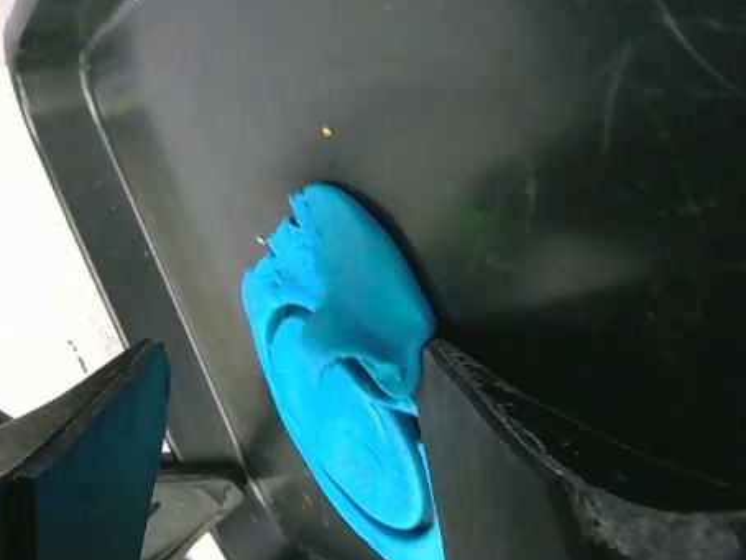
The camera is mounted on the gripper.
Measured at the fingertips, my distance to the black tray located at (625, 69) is 8.5 cm.
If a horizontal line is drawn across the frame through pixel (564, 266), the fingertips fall below it.
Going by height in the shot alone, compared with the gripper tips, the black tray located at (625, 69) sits higher.
